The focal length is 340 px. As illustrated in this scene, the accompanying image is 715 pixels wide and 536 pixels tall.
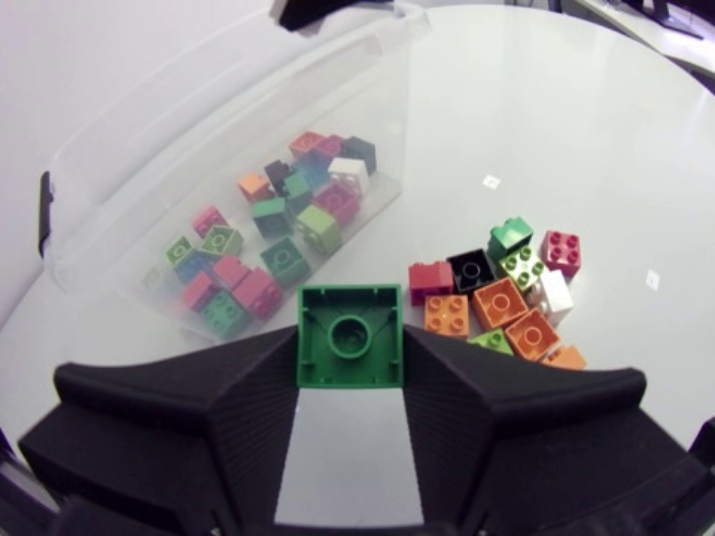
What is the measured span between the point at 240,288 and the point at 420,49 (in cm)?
51.6

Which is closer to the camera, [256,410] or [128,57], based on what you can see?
[256,410]

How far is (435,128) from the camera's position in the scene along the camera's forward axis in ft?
1.219

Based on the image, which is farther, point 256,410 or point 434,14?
point 434,14

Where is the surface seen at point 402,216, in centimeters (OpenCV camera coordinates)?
(4.3, -4.8, 31.2)

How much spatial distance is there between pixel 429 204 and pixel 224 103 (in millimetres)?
224

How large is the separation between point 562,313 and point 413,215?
0.529ft

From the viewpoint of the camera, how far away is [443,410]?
0.208ft

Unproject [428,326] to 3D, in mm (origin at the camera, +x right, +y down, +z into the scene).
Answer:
(49, 42, 231)

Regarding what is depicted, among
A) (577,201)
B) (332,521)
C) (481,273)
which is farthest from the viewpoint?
(577,201)

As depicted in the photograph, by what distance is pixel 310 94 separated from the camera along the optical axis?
0.152m

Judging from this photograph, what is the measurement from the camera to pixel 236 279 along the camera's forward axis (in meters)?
0.214

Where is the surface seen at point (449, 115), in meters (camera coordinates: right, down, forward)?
(0.116, -0.190, 0.382)

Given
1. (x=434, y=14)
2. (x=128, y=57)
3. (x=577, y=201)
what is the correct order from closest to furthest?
(x=577, y=201) < (x=128, y=57) < (x=434, y=14)

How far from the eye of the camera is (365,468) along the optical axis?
207 millimetres

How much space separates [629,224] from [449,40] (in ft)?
1.521

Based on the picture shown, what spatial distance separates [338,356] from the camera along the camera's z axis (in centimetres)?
10.3

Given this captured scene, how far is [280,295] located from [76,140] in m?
0.227

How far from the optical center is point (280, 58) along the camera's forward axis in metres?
0.293

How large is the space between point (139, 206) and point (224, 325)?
5.30 inches

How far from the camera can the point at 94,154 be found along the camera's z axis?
212 millimetres

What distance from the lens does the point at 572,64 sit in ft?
1.383

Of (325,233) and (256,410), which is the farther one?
(325,233)
